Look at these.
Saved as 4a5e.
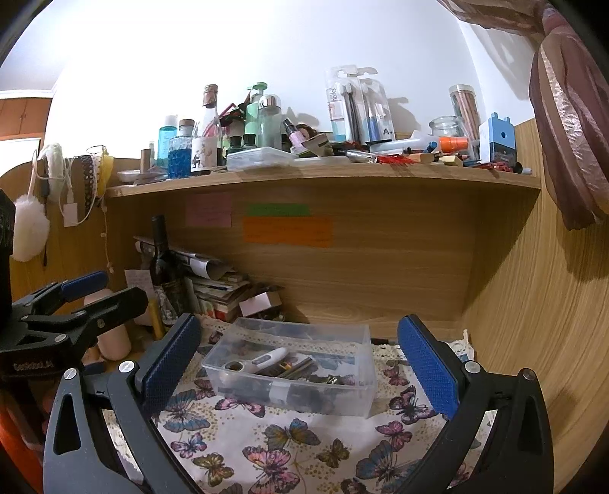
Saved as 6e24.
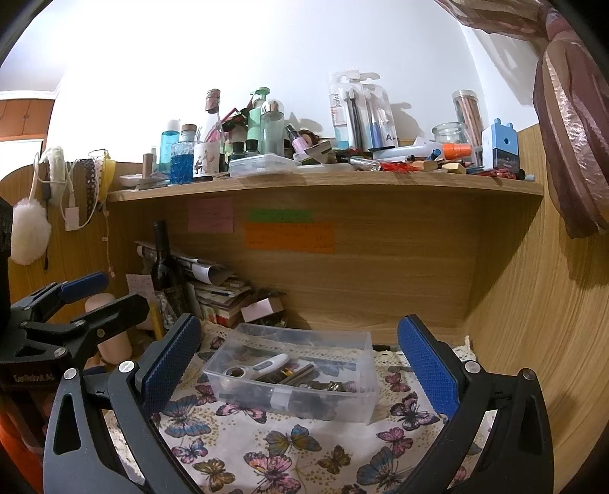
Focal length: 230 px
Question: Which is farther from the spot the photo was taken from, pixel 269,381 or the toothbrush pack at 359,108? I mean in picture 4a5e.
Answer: The toothbrush pack at 359,108

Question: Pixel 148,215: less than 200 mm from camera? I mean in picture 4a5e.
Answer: No

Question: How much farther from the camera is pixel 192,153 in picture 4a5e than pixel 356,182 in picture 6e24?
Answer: 88 mm

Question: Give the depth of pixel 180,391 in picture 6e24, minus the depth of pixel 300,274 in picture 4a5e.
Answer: -201 mm

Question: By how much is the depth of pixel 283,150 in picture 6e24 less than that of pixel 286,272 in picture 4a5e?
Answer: 161 mm

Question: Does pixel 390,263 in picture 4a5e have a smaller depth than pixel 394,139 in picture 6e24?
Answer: No

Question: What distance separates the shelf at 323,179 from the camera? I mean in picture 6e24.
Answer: Roughly 249 mm

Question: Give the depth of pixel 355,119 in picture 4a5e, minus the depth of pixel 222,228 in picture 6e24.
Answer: -177 mm

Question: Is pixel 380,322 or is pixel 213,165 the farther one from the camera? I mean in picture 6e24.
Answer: Pixel 380,322

